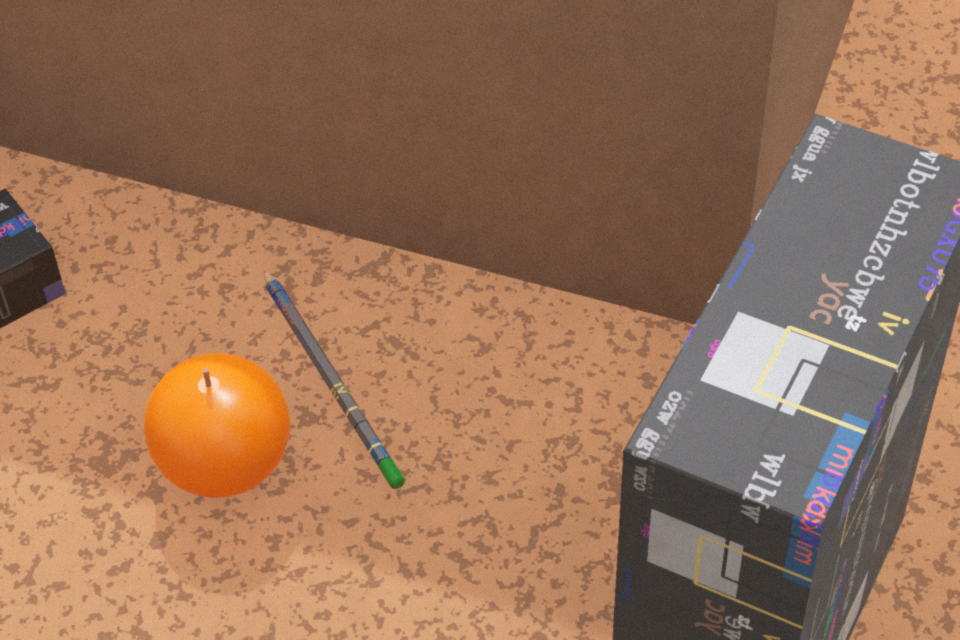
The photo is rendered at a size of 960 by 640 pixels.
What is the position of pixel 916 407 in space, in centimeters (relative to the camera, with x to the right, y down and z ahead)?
(15.9, 3.2, 72.2)

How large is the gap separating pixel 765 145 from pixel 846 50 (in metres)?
0.22

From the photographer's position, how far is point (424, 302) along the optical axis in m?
0.93

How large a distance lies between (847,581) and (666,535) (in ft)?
0.38

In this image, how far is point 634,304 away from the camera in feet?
3.02

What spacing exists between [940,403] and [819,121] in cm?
23.5

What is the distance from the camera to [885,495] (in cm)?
73.3

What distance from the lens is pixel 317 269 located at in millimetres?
943

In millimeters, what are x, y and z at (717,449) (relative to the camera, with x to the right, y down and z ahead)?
(73, 40, 606)

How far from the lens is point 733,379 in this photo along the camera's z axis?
62.3cm

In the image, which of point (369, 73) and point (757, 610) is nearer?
point (757, 610)

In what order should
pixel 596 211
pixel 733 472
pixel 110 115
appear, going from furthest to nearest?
pixel 110 115, pixel 596 211, pixel 733 472

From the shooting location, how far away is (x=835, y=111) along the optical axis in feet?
3.28

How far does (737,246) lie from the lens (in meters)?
0.86

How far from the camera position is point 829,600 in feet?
2.23

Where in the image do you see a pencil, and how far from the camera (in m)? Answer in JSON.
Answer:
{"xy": [335, 383], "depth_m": 0.891}

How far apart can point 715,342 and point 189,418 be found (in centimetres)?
27.4

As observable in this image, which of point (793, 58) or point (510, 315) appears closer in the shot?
point (793, 58)
